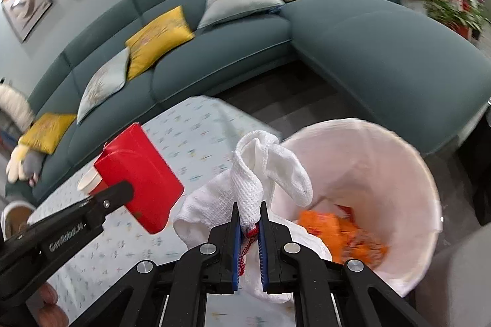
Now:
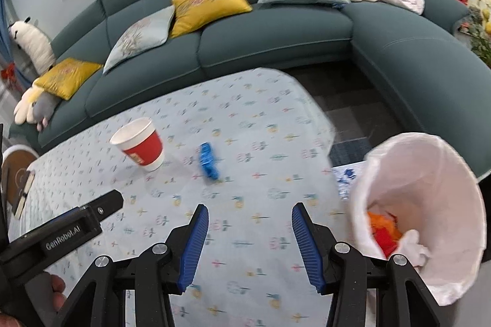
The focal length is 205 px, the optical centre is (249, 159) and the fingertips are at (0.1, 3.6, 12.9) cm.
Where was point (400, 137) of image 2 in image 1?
[304, 131]
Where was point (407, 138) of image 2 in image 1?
[313, 130]
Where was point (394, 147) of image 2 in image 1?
[300, 143]
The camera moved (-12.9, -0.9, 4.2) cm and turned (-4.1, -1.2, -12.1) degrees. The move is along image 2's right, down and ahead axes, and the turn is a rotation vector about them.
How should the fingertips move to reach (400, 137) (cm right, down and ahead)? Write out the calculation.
Match in image 1: (304, 131)
Lens distortion: too large to triangulate
Depth by eye ≈ 23.8 cm
Right of the camera ≈ 21.9 cm
Down from the camera ≈ -3.2 cm
From the fingertips = (right, down, depth) - fingertips = (21.9, -3.2, 23.8) - (0.1, 3.6, 12.9) = (21.8, -6.8, 10.9) cm
If I closed now, would that point be between the fingertips? no
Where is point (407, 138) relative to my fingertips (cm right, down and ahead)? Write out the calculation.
Match in image 1: (313, 130)
Lens distortion: too large to triangulate
Depth by eye ≈ 23.6 cm
Right of the camera ≈ 23.3 cm
Down from the camera ≈ -3.2 cm
From the fingertips = (right, down, depth) - fingertips = (23.3, -3.2, 23.6) - (0.1, 3.6, 12.9) = (23.2, -6.8, 10.7) cm
If I closed now, would that point be between the fingertips? no
